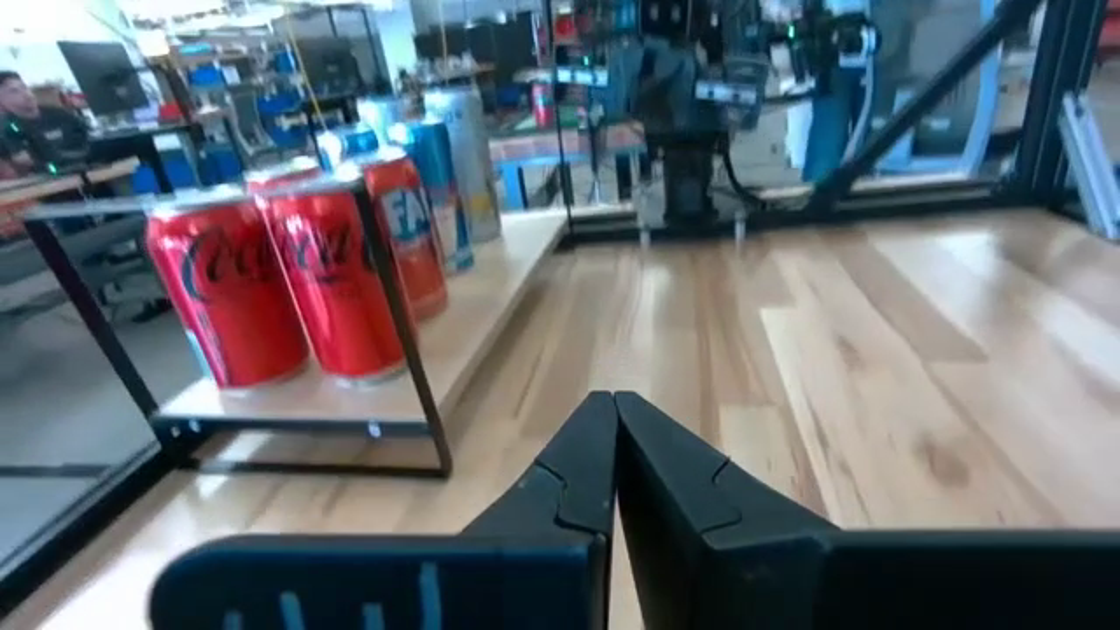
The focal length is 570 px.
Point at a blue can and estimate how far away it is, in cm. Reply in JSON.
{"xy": [422, 137], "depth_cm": 48.3}
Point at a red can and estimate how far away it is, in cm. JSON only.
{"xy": [212, 251], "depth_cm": 33.1}
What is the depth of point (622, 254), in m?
0.656
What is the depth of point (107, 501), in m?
0.340
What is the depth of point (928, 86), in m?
0.574
